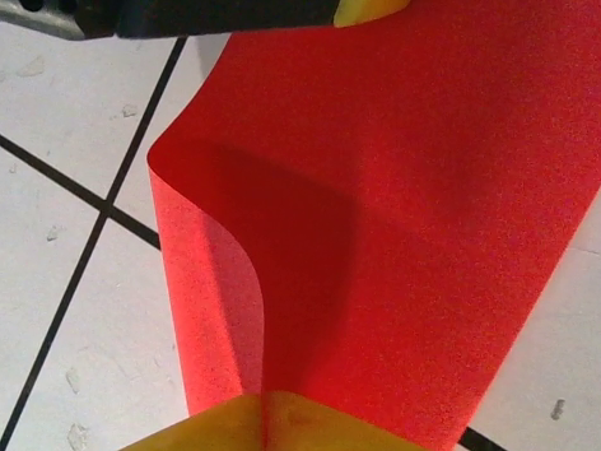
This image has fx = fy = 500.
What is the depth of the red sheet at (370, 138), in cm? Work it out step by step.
Physical span ≈ 9.6 cm
Endpoints: (222, 55), (565, 247)
Span in the image = √((565 − 222)² + (247 − 55)²) = 393 px
Depth = focal length × physical span / span in the image = 500 × 9.6 / 393 = 12.2 cm
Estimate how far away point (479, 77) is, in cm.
10.4
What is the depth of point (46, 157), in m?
0.173
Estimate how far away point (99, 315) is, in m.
0.150
